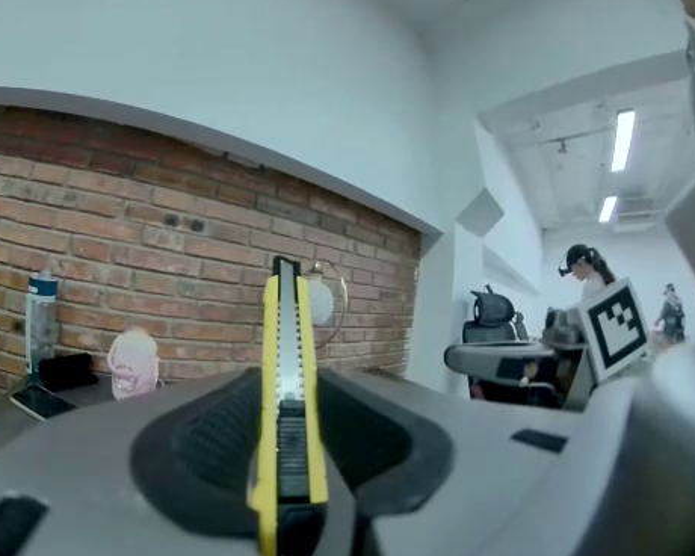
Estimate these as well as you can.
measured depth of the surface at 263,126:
0.501 metres
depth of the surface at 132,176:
0.385 metres
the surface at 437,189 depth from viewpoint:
1.121 metres
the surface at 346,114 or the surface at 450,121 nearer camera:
the surface at 346,114
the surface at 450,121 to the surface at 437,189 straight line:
0.461 metres
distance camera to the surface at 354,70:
0.739 metres
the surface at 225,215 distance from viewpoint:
0.571 metres
